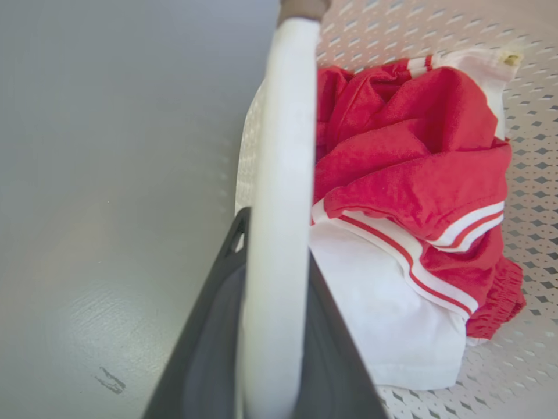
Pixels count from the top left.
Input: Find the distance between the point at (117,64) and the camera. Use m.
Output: 0.167 meters
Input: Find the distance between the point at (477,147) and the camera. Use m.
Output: 0.154 meters
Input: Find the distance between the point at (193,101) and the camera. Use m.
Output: 0.187 meters
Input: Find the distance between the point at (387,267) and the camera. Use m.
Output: 0.160 meters
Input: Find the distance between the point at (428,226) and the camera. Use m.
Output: 0.142 meters
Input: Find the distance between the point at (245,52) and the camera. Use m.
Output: 0.197 meters
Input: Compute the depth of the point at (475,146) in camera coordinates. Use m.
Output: 0.153 meters
